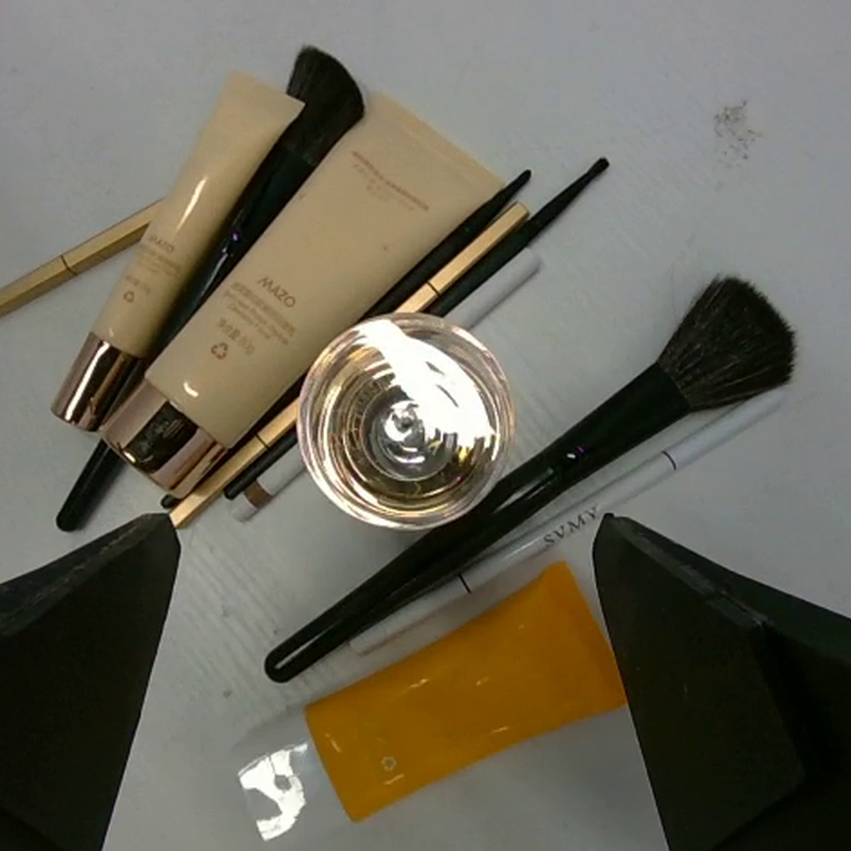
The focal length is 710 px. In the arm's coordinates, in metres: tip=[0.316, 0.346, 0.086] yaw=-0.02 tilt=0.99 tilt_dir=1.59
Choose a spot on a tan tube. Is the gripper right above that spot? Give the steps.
Tan tube: pixel (252, 116)
Spot straight below the gripper: (380, 530)
Offset right in the picture ≈ -0.045 m
Offset up in the picture ≈ 0.131 m
Picture right, in the arm's axes = (cos(yaw), sin(yaw)) = (cos(-0.02), sin(-0.02)) = (1.000, -0.020)
Picture up, in the arm's axes = (-sin(yaw), cos(yaw)) = (0.020, 1.000)
Move = offset right × picture right + offset up × picture up = -0.045 × (1.000, -0.020) + 0.131 × (0.020, 1.000) = (-0.042, 0.132) m
Target = tip + move = (0.316, 0.346) + (-0.042, 0.132) = (0.274, 0.478) m
Length of the move = √((-0.042)² + 0.132²) = 0.139 m
Lined up (within 0.02 m)? 0.139 ≥ 0.02, so no
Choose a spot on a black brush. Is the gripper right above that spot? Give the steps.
Black brush: pixel (730, 351)
Spot straight below the gripper: (380, 530)
Offset right in the picture ≈ 0.101 m
Offset up in the picture ≈ 0.052 m
Picture right, in the arm's axes = (cos(yaw), sin(yaw)) = (cos(-0.02), sin(-0.02)) = (1.000, -0.020)
Picture up, in the arm's axes = (-sin(yaw), cos(yaw)) = (0.020, 1.000)
Move = offset right × picture right + offset up × picture up = 0.101 × (1.000, -0.020) + 0.052 × (0.020, 1.000) = (0.102, 0.050) m
Target = tip + move = (0.316, 0.346) + (0.102, 0.050) = (0.418, 0.396) m
Length of the move = √(0.102² + 0.050²) = 0.114 m
Lined up (within 0.02 m)? 0.114 ≥ 0.02, so no
